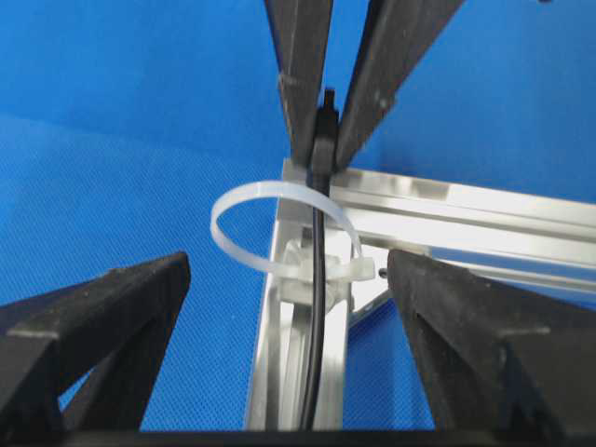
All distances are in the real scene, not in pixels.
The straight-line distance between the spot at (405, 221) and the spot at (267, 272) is 5.7 centimetres.
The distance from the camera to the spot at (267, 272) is 19.5 centimetres.
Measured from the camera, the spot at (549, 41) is 32.1 centimetres away.
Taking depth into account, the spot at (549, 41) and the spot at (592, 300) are 15.4 centimetres apart.
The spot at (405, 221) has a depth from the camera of 21.9 centimetres.
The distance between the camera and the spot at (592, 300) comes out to 23.7 centimetres.
